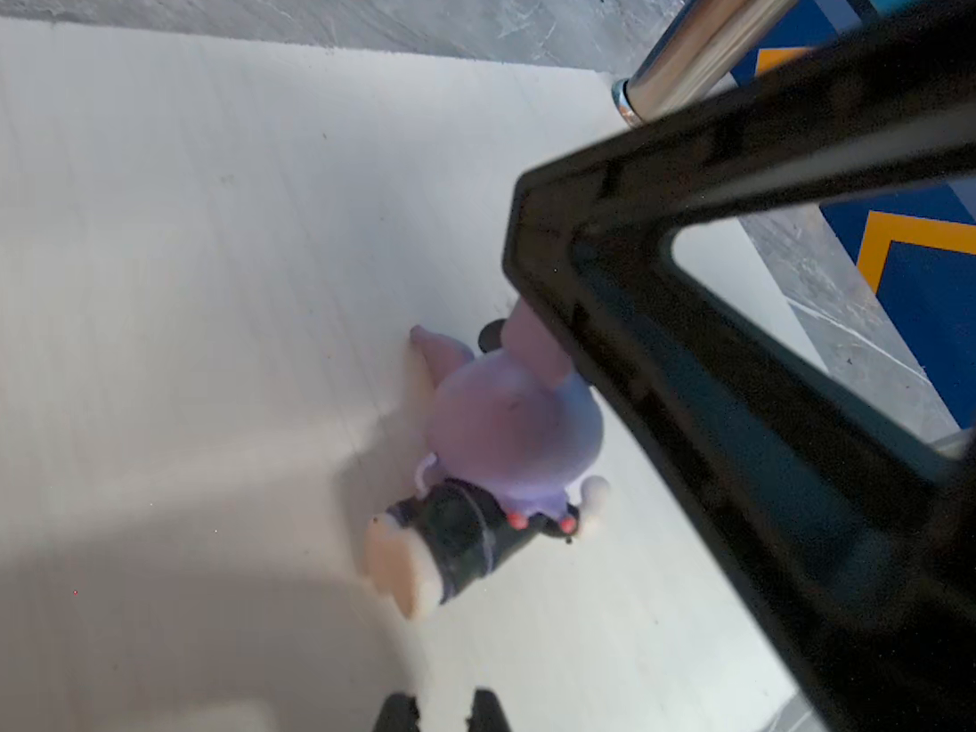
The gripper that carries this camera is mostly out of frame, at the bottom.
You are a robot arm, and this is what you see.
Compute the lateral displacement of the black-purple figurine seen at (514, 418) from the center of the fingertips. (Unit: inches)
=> 0.5 in right
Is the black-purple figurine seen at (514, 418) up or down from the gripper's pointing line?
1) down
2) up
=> 2) up
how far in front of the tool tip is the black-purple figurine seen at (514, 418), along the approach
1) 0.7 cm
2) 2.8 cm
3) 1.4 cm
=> 2) 2.8 cm
